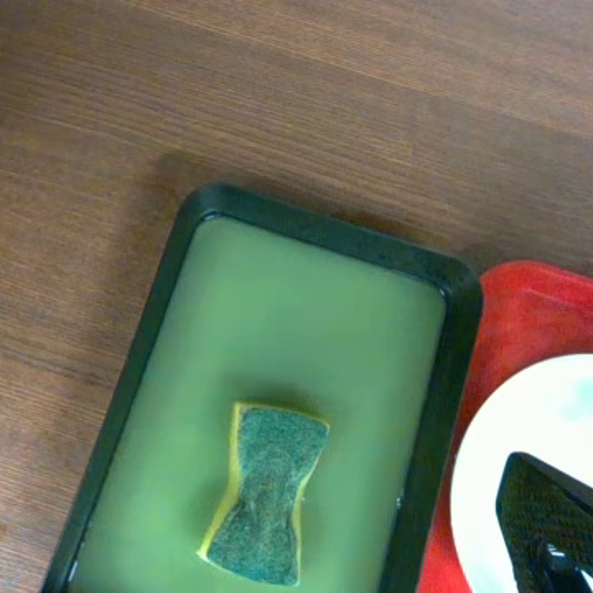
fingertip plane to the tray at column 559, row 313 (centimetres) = 25
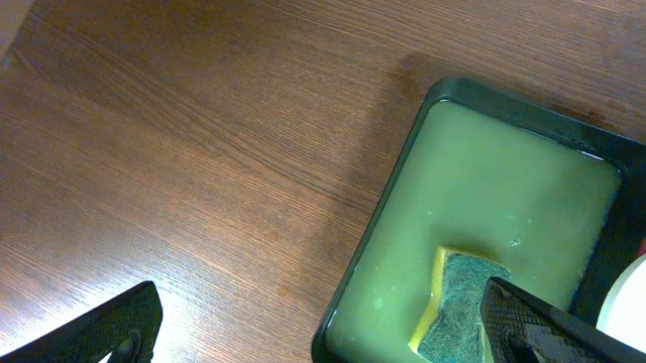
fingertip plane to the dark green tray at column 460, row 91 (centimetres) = 22
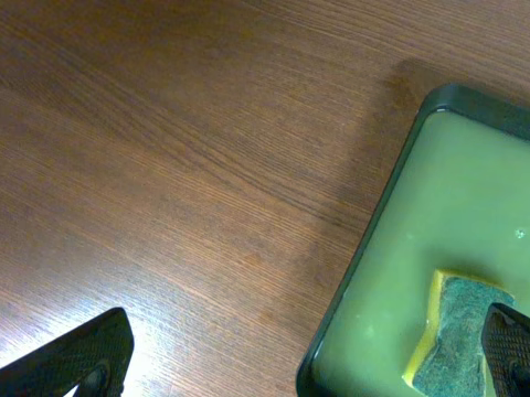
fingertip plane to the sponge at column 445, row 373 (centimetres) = 11
